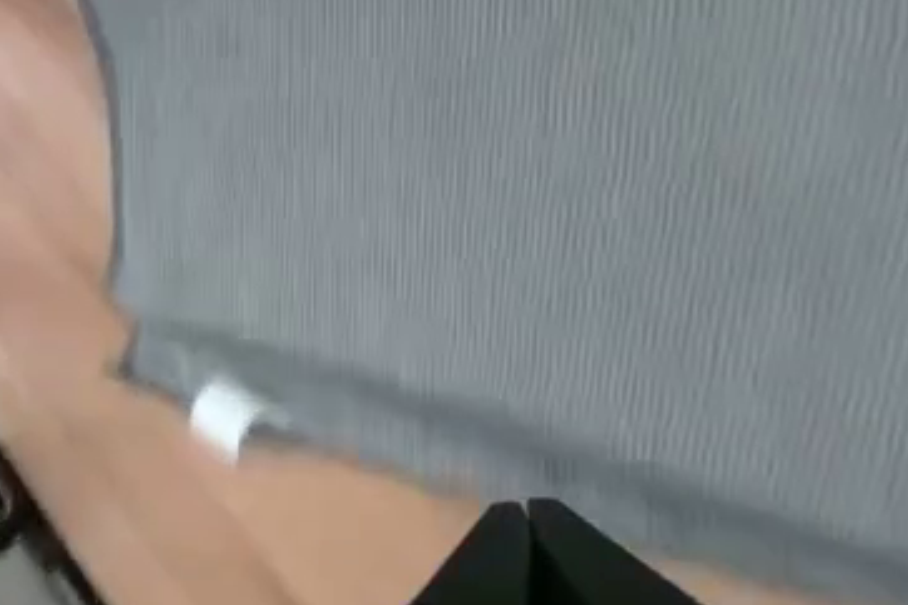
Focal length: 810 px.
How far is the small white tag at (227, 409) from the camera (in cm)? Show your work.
True size ~ 1.8 cm
Opposite edges: (207, 441), (241, 388)
Apparent size = sqrt((241 - 207)**2 + (441 - 388)**2) = 63 px
Distance = focal length * true size / apparent size = 810 * 1.8 / 63 = 23.1 cm
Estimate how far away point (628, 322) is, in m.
0.169
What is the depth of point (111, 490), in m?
0.300
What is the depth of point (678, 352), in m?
0.164
